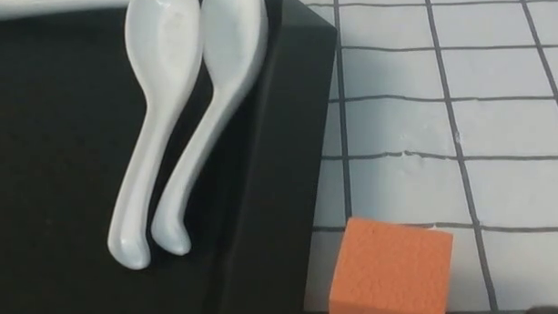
How far back from the lens is point (131,165)? A rough figure will do.
Answer:
Point (131,165) sits about 312 mm away.
How far back from the lens is point (375,102)? A rough figure will do.
Answer:
Point (375,102) sits about 370 mm away.
How far back from the lens is point (218,123)? A rough figure will do.
Answer:
Point (218,123) sits about 324 mm away.
How far back from the lens is point (245,207)? A rough figure will do.
Answer:
Point (245,207) sits about 281 mm away.
How far back from the lens is point (0,256)? A rough figure will do.
Answer:
Point (0,256) sits about 307 mm away.
How far back from the lens is point (501,50)? A rough figure will do.
Answer:
Point (501,50) sits about 394 mm away.
